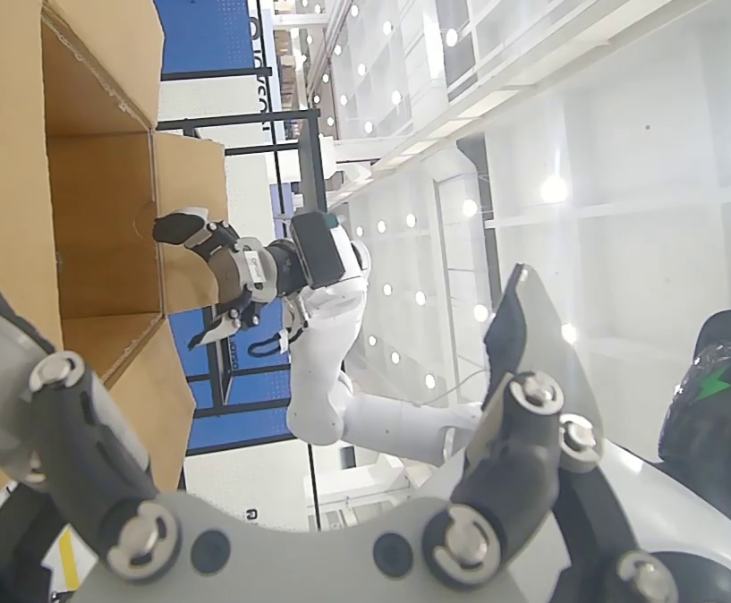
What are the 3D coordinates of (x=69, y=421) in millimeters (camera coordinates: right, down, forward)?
(-51, 22, 70)

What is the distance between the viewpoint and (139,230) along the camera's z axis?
473 millimetres

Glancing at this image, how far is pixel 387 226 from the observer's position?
6.584 metres

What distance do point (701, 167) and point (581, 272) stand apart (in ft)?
4.477

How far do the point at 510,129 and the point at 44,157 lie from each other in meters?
5.393

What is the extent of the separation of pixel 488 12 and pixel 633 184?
7.576 feet

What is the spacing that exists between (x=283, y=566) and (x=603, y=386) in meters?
5.210

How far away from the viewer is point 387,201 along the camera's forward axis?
6.528 meters

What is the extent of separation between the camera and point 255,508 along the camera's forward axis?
3.458m

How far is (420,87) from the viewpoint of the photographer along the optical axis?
5.304 m

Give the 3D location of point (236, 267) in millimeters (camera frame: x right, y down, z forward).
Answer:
(-130, -33, 423)

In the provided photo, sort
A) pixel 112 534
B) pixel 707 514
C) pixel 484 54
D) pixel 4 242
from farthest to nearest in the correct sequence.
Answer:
pixel 484 54 > pixel 707 514 > pixel 4 242 > pixel 112 534

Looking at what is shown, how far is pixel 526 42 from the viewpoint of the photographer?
4.301 meters

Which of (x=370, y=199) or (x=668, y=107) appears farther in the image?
(x=370, y=199)

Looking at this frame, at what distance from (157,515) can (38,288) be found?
175 millimetres

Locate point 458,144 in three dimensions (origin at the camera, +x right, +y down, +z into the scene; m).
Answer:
(1.224, -2.049, 5.607)

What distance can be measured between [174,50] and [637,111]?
4.113 m

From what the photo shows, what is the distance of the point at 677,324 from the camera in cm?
413.8

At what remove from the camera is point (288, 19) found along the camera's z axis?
531.8cm

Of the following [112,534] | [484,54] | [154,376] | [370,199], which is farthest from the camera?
[370,199]

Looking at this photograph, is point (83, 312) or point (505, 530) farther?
point (83, 312)

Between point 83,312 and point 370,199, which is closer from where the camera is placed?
point 83,312

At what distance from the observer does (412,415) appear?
685mm
